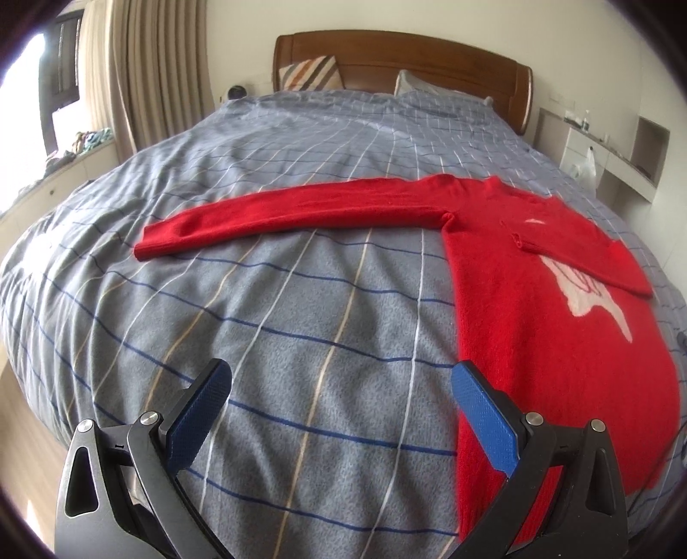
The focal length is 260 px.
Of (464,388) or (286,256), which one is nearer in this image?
(464,388)

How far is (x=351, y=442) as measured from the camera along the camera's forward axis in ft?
0.380

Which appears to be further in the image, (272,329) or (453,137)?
(453,137)

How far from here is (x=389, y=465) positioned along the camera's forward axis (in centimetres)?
10.8

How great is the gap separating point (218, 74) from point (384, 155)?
2.197 meters

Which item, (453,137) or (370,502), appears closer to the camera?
(370,502)

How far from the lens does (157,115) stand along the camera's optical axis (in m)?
1.255

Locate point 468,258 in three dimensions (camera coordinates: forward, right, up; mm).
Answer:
(205, 108, 22)

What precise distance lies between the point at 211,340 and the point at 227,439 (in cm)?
6.3

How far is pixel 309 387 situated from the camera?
13.5 cm

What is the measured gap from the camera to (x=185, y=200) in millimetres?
293

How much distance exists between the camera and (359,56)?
1.244 m

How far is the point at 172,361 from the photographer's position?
0.134 meters

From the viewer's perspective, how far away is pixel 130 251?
219mm

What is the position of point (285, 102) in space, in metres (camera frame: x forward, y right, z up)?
(0.936, -0.236, 0.790)

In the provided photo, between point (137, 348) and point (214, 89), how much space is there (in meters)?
2.488

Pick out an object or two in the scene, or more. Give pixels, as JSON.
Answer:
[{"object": "white design", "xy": [588, 293]}]

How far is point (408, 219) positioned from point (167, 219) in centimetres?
27.3
